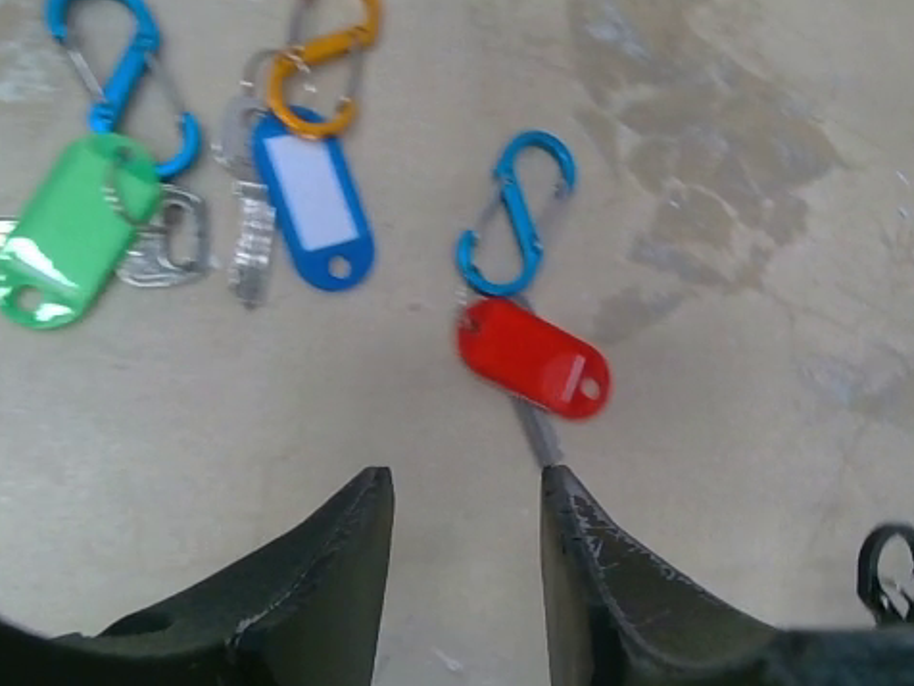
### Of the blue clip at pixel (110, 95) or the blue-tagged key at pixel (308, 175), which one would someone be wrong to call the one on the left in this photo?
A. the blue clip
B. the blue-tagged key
B

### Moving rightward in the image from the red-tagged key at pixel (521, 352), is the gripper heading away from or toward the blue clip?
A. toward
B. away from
B

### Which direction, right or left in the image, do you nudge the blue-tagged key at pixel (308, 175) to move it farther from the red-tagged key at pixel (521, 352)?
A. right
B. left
B

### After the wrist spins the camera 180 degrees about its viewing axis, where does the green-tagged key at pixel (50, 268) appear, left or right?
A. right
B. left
A

